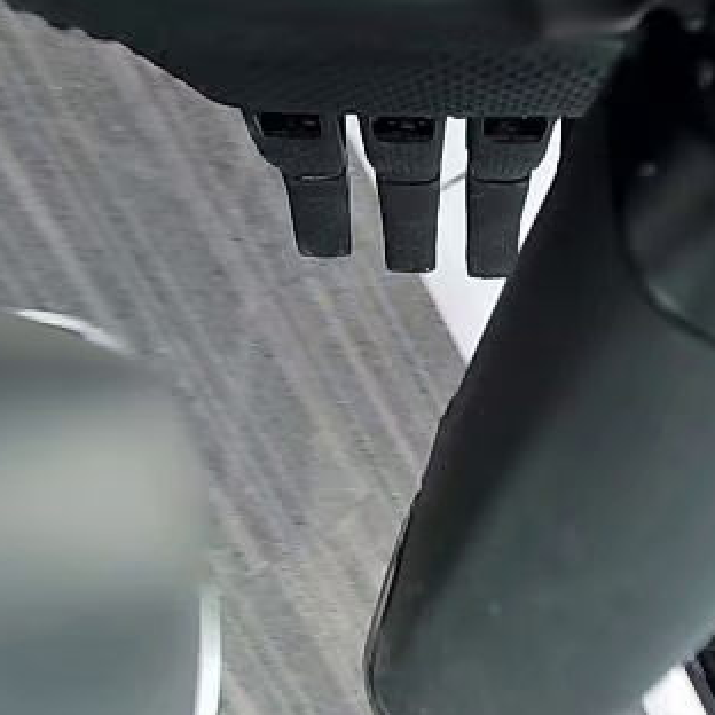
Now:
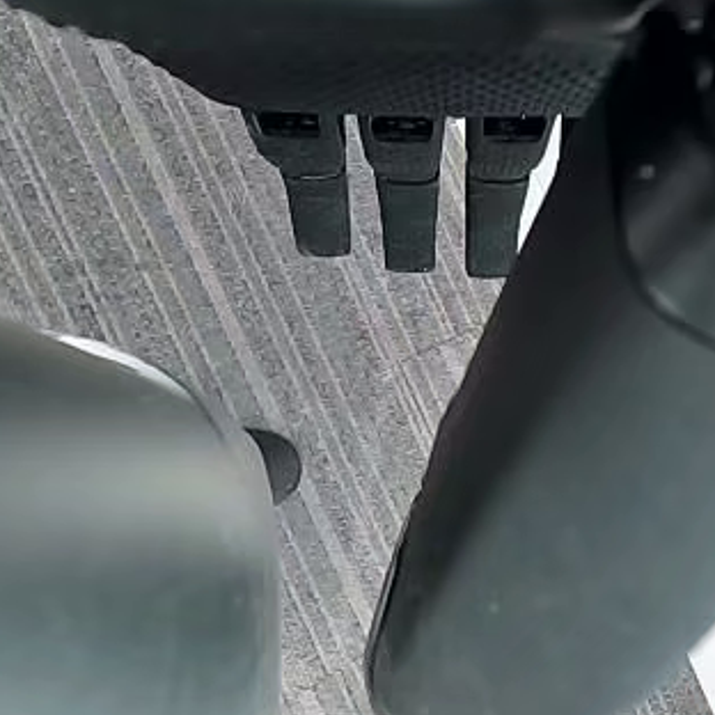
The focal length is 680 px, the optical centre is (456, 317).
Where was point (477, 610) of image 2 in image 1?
on the gripper
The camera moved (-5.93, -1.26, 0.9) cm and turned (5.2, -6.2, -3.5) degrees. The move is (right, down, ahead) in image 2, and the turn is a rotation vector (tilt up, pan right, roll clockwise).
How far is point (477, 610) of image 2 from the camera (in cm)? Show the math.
Match in image 1: it moves with the camera, so can't triangulate
Depth by eye ≈ 7.0 cm
